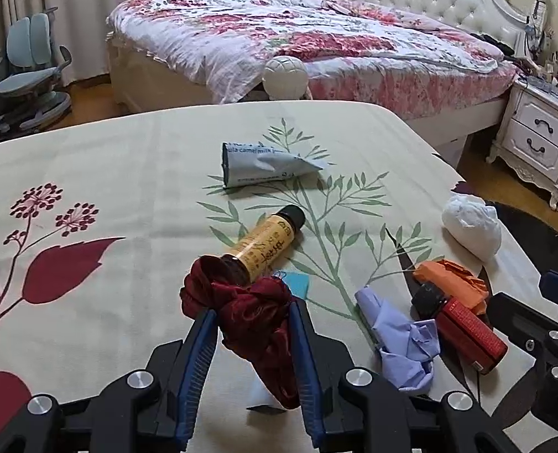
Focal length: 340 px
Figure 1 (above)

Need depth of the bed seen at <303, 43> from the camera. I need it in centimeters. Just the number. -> 73.6
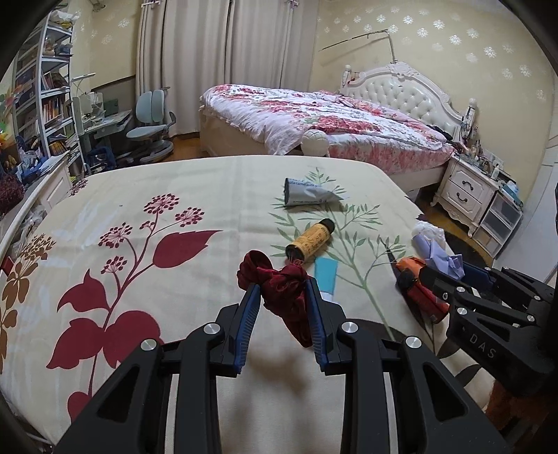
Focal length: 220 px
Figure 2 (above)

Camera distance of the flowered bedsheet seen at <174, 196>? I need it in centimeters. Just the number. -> 29.9
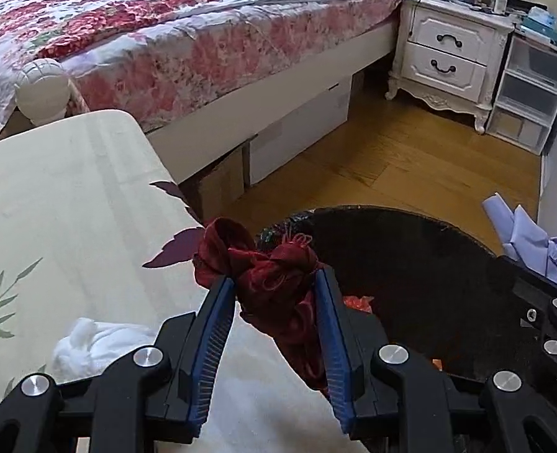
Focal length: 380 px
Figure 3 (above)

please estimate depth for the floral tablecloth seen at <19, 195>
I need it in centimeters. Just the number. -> 24.8
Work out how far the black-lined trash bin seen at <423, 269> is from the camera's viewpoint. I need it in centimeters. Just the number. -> 35.4
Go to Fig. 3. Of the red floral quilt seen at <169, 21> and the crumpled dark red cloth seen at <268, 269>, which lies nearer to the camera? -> crumpled dark red cloth
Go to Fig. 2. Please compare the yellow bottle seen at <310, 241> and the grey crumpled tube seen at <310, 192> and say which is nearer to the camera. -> yellow bottle
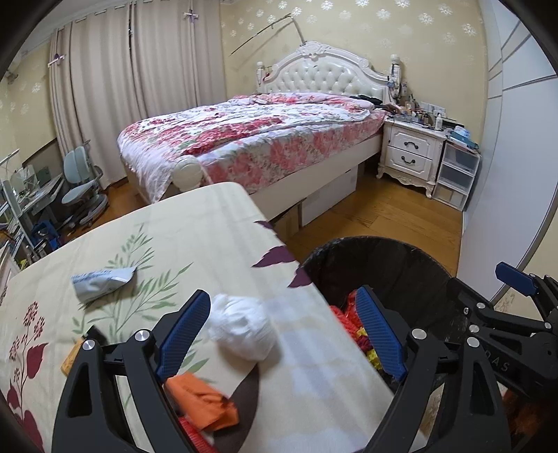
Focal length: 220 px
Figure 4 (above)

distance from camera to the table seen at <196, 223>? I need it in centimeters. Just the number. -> 28.7
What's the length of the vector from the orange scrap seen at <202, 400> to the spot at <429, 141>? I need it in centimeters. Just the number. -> 184.7
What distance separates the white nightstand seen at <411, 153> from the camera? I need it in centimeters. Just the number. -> 139.2
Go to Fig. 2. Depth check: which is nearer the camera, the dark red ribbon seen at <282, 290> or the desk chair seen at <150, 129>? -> dark red ribbon
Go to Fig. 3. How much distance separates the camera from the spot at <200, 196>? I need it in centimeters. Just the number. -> 102.3
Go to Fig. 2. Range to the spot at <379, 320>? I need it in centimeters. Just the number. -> 17.3
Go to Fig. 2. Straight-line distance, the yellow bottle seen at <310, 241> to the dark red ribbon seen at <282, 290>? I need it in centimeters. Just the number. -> 11.0
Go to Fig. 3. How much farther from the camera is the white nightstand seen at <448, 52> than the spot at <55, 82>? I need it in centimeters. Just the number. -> 101.8
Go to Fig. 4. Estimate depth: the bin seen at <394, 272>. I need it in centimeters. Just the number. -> 33.0
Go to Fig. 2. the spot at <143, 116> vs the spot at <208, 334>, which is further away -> spot at <143, 116>
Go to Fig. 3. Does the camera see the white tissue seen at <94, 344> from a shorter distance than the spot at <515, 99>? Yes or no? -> Yes
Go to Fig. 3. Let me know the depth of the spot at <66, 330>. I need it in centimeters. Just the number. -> 17.4
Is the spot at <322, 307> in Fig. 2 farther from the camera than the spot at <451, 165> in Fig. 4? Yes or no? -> No
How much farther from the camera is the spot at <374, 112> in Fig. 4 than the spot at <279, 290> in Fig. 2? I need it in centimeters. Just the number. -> 122.1
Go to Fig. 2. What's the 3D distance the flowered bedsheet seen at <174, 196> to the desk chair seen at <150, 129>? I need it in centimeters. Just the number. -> 212.9
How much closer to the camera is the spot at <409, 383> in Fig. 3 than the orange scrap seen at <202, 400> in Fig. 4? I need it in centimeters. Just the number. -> 3.5
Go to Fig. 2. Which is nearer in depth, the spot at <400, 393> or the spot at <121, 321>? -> spot at <400, 393>
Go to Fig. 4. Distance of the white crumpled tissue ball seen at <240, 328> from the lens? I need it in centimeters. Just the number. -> 13.1
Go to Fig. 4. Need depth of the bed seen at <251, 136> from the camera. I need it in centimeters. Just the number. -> 72.0
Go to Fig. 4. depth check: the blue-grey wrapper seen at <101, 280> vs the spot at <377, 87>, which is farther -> spot at <377, 87>
